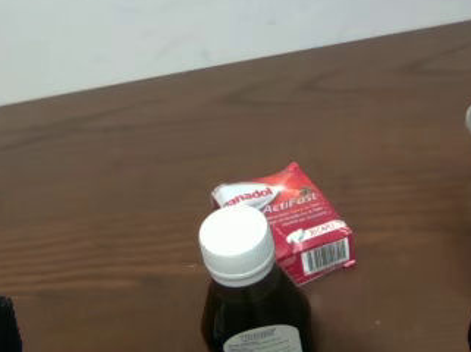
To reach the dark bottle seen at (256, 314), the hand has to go right.
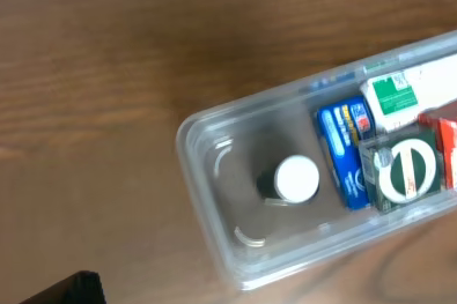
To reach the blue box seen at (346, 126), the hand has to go right.
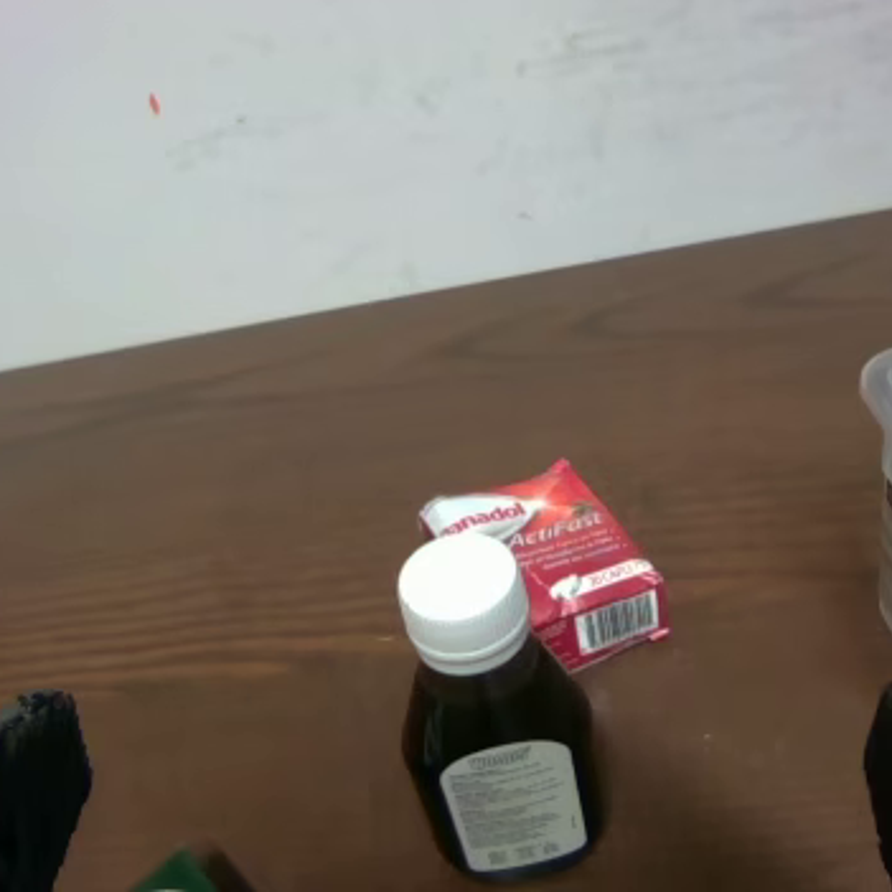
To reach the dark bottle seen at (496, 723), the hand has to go right.
